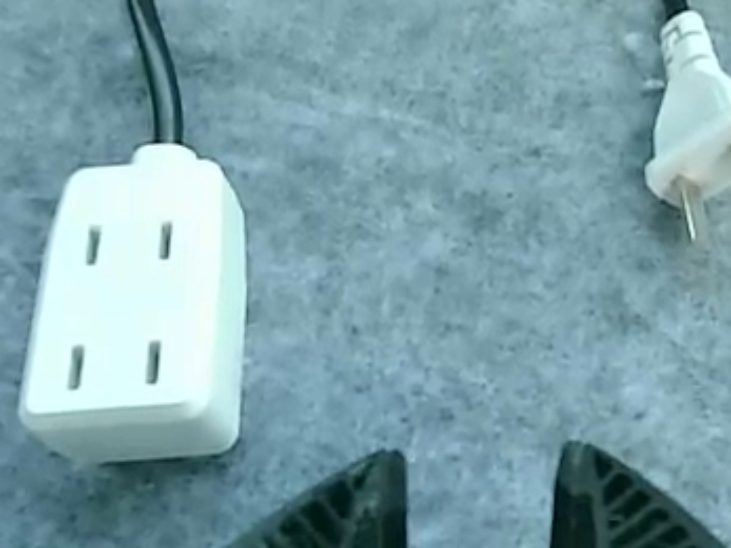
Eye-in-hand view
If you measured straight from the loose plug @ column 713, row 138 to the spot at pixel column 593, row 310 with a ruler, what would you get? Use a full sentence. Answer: As the crow flies, the loose plug @ column 713, row 138 to the spot at pixel column 593, row 310 is 1.5 inches.
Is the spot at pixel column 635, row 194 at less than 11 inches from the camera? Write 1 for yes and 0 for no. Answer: 1
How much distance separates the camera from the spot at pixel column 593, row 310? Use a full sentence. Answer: The spot at pixel column 593, row 310 has a depth from the camera of 6.8 inches.
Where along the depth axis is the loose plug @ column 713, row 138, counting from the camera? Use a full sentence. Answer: The estimated depth of the loose plug @ column 713, row 138 from the camera is 6.5 inches.
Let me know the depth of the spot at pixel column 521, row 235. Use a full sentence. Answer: The spot at pixel column 521, row 235 sits 7.0 inches from the camera.
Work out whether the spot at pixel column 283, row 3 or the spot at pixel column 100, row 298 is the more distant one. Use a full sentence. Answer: Of the spot at pixel column 283, row 3 and the spot at pixel column 100, row 298, the camera is farther from the spot at pixel column 283, row 3.
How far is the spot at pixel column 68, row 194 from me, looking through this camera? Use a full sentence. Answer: From the viewpoint of this photo, the spot at pixel column 68, row 194 is 6.7 inches away.
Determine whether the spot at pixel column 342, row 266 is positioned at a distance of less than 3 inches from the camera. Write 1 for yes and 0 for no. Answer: 0
